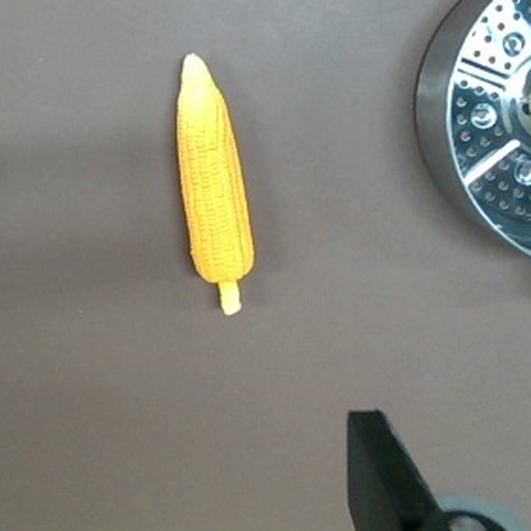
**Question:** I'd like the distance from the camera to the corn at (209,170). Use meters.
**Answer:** The distance from the camera to the corn at (209,170) is 0.553 m.

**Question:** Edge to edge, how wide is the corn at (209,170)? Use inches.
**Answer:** The corn at (209,170) has a width of 1.8 in.

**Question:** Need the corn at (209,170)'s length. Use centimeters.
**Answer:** At full length, the corn at (209,170) measures close to 20.9 cm.

